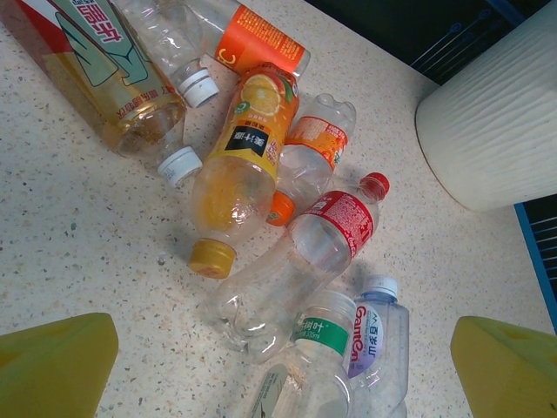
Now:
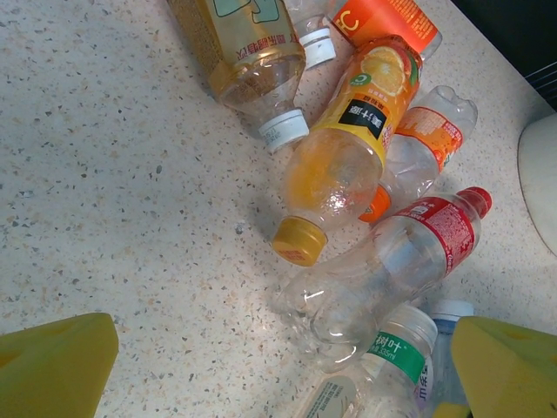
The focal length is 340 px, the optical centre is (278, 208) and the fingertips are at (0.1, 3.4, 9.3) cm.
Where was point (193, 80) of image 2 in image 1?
[91, 140]
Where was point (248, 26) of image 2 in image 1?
[121, 89]
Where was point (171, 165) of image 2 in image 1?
[84, 220]
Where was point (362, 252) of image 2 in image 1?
[273, 254]
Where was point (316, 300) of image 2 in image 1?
[231, 305]
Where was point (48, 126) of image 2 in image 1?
out of view
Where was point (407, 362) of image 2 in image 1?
[331, 338]
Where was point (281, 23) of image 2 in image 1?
[151, 80]
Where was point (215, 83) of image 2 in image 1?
[107, 140]
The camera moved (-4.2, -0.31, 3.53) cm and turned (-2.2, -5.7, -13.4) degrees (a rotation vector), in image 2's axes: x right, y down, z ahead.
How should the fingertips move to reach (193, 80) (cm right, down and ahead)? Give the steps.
Match in image 1: (91, 140)
Lens distortion: small
Without the rotation = (91, 140) rotated by (2.2, 5.7, 13.4) degrees = (152, 93)
Parallax in x = 152 - 193 = -41 px
Pixels from centre = 152 - 278 = -126 px
Depth = (focal length * move right - pixels from centre * move ahead) / parallax = (340 * (-4.2) - (-126) * 3.53) / (-41) = (-1428 - (-444.78)) / (-41) = -983.22 / (-41) = 24.0 cm
Right of the camera = (x - centre x) * depth / focal length = (193 - 278) * 24.0 / 340 = -6.0 cm
Down from the camera = (y - centre y) * depth / focal length = (80 - 208) * 24.0 / 340 = -9.0 cm
Offset = (right, down, depth) - fingertips = (-6.0, -9.0, 24.0) - (0.1, 3.4, 9.3) = (-6.1, -12.4, 14.7) cm
Would closing now pinch that exact spot? no
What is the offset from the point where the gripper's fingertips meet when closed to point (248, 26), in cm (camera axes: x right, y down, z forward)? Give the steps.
Match in image 1: (121, 89)
Lens distortion: small
Without the rotation = (121, 89) rotated by (2.2, 5.7, 13.4) degrees = (190, 50)
Parallax in x = 190 - 248 = -58 px
Pixels from centre = 190 - 278 = -88 px
Depth = (focal length * move right - pixels from centre * move ahead) / parallax = (340 * (-4.2) - (-88) * 3.53) / (-58) = (-1428 - (-310.64)) / (-58) = -1117.36 / (-58) = 19.3 cm
Right of the camera = (x - centre x) * depth / focal length = (248 - 278) * 19.3 / 340 = -1.7 cm
Down from the camera = (y - centre y) * depth / focal length = (26 - 208) * 19.3 / 340 = -10.3 cm
Offset = (right, down, depth) - fingertips = (-1.7, -10.3, 19.3) - (0.1, 3.4, 9.3) = (-1.8, -13.7, 10.0) cm
Would closing now pinch that exact spot? no
